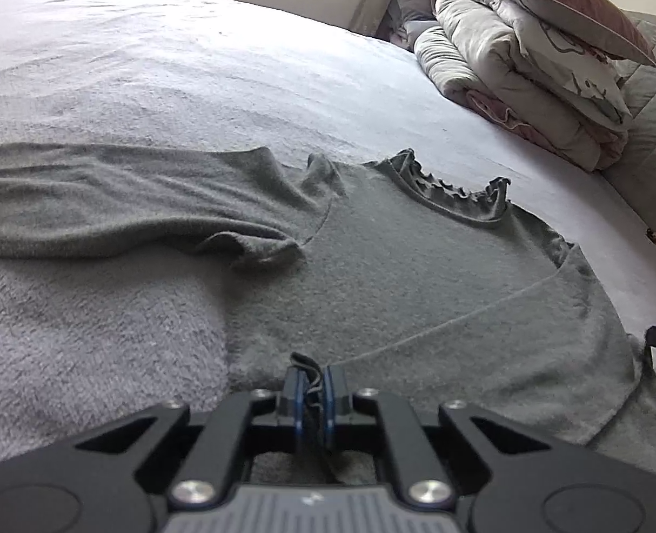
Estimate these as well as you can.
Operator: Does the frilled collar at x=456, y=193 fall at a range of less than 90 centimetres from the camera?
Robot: Yep
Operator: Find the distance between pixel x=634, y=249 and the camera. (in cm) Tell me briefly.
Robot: The camera is 56.5 centimetres from pixel x=634, y=249.
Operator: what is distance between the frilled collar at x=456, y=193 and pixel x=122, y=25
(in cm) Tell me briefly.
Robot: roughly 64.7 centimetres
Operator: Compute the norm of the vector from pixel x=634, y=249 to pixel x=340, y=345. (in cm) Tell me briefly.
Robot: About 65.5 centimetres apart.
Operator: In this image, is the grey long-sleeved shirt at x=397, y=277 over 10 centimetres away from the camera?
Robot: Yep
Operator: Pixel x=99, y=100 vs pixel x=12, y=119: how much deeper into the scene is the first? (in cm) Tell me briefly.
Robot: Just about 6.4 centimetres.
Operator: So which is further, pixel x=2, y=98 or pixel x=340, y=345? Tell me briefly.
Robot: Pixel x=2, y=98 is further away.
